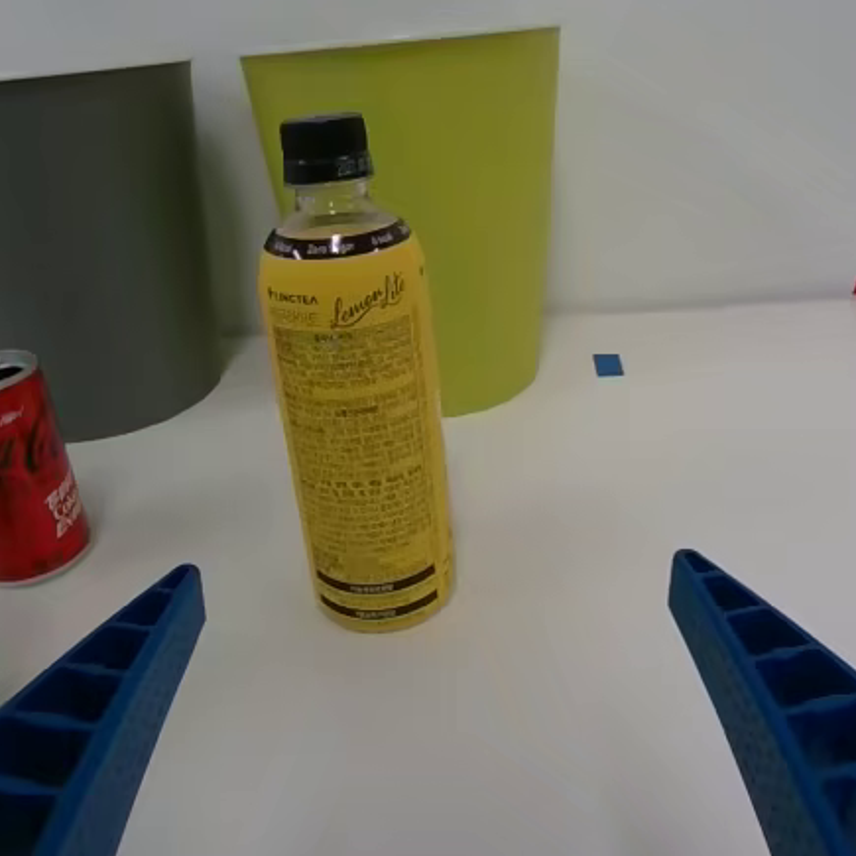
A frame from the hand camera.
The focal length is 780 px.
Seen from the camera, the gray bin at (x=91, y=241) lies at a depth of 46 cm.
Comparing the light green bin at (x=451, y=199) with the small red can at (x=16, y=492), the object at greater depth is the light green bin.
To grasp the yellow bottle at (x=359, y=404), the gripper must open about 6 cm.
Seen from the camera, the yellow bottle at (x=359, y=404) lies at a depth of 28 cm.
